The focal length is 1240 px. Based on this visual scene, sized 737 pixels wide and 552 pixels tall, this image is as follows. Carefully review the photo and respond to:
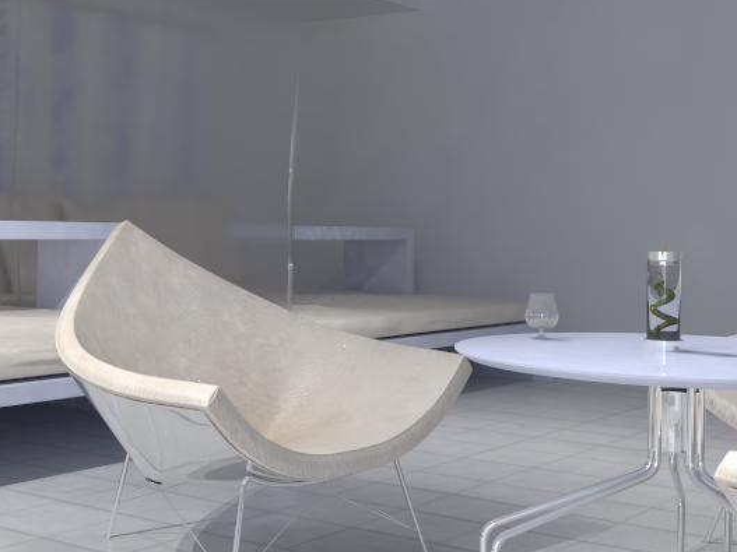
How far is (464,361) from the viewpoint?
9.29ft

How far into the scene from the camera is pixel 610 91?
6.48 m

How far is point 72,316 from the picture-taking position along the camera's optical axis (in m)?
2.56

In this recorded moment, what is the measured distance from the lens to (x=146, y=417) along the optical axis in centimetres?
230

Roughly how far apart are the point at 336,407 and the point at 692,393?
88 cm

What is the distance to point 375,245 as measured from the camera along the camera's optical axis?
674 cm

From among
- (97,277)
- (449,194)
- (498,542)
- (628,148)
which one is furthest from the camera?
(449,194)

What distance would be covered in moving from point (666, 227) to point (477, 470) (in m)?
2.79

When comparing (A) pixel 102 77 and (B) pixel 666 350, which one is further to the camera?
(A) pixel 102 77

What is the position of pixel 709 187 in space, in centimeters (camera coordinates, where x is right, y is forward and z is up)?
(168, 622, 44)

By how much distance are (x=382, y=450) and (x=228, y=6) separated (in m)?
2.45

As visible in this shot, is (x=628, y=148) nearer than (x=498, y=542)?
No

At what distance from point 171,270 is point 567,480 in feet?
5.00

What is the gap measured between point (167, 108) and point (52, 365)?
1.55 metres

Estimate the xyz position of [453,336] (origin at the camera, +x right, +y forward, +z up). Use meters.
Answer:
(0.37, 5.43, -0.26)

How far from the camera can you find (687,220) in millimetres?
6282

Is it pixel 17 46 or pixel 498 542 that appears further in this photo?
pixel 17 46

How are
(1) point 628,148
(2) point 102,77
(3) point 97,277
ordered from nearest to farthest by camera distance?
(3) point 97,277 → (2) point 102,77 → (1) point 628,148

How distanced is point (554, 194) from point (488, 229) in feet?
1.42

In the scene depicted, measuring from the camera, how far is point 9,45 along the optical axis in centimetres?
527

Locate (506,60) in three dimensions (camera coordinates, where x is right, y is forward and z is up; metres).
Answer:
(0.76, 6.80, 1.18)

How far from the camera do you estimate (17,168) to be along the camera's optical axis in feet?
17.2

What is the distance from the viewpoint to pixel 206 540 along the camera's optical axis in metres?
2.98
